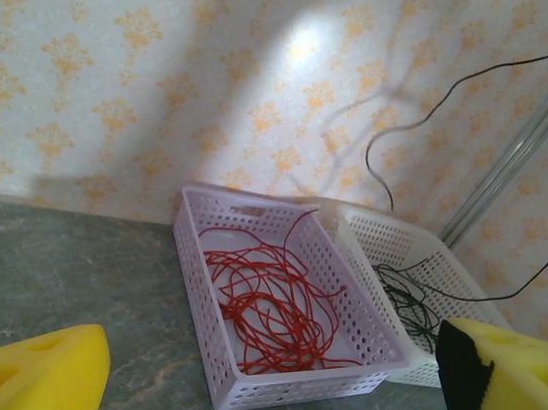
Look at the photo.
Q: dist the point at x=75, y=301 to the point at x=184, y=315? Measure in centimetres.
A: 13.3 cm
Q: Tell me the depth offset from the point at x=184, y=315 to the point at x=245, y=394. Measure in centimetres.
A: -10.6 cm
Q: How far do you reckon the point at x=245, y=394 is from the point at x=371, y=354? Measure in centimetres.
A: 22.0 cm
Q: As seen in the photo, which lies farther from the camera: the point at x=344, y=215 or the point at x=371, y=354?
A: the point at x=344, y=215
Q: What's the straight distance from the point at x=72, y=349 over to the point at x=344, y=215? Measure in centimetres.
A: 70.5 cm
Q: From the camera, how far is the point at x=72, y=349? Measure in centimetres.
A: 7.7 cm
